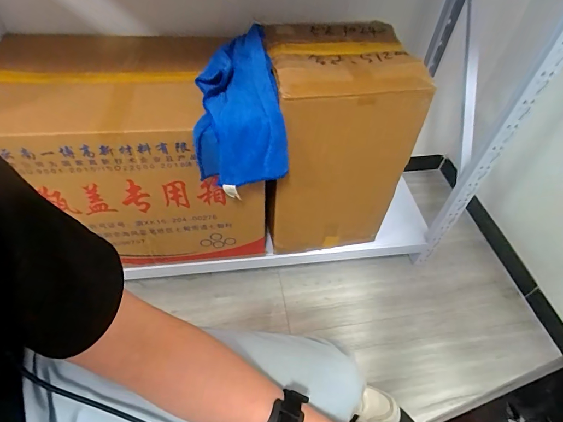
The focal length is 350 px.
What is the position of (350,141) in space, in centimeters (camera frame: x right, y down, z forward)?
(14.9, -15.0, 75.0)

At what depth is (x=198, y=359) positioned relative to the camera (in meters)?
0.340

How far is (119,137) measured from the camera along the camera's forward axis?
0.658 m

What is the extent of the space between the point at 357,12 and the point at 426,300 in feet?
2.835

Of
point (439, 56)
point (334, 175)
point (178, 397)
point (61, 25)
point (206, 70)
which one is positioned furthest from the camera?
point (439, 56)

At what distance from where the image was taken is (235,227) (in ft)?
2.932

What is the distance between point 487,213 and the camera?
1.150 meters

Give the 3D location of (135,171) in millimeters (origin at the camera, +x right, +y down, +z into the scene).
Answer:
(-296, -80, 717)

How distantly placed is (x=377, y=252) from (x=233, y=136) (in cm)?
63.1

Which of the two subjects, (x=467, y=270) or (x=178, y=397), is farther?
(x=467, y=270)

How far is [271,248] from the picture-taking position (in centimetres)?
101.2

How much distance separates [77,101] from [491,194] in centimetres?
117.9

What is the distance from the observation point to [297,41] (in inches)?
30.25

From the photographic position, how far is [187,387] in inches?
13.21

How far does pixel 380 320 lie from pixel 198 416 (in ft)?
2.746

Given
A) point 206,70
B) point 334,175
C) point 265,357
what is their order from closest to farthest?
point 265,357
point 206,70
point 334,175

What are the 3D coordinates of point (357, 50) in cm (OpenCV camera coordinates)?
(16.6, -34.7, 74.9)

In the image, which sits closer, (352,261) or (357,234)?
(357,234)

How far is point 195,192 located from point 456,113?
106.7 centimetres

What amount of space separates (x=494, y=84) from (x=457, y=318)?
0.853m

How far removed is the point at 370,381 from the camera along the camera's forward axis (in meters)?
0.948

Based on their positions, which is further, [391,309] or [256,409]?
[391,309]

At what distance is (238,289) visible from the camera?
113.7cm
